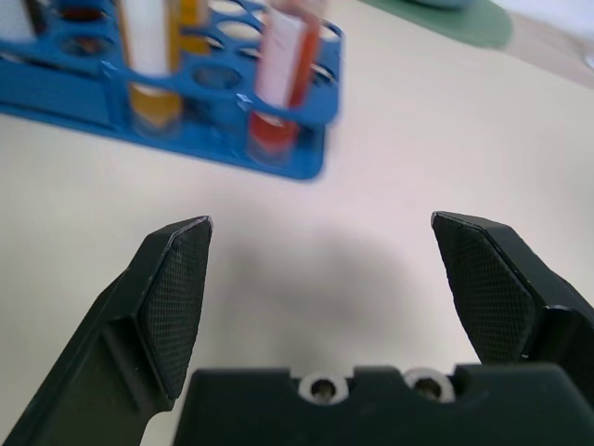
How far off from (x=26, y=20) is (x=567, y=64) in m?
0.567

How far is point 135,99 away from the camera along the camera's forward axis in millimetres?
202

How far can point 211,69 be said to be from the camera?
0.675ft

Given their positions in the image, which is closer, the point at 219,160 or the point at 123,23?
the point at 123,23

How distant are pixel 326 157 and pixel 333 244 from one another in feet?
0.235

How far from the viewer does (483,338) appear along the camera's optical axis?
3.08 inches

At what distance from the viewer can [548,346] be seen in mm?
63

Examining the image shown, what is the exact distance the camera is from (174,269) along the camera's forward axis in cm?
7.6

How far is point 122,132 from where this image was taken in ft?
0.696

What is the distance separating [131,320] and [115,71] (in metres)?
0.170

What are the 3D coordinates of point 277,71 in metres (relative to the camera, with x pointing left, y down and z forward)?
(0.007, -0.073, 0.177)

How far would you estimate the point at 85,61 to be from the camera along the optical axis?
0.614ft

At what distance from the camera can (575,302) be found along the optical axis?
6.1cm

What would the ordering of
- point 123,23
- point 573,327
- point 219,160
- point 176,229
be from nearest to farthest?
point 573,327 → point 176,229 → point 123,23 → point 219,160

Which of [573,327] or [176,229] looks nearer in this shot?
[573,327]

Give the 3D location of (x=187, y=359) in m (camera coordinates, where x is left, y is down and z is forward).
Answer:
(0.023, 0.030, 0.080)

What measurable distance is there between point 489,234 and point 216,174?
0.164m

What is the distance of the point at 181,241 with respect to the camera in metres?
0.081

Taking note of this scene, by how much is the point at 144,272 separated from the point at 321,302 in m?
0.118

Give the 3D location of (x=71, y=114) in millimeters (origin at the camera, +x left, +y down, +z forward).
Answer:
(128, -62, 210)

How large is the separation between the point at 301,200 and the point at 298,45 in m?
0.084

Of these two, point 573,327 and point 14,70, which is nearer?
point 573,327

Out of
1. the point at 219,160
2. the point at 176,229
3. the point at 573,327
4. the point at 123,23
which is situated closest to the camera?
the point at 573,327
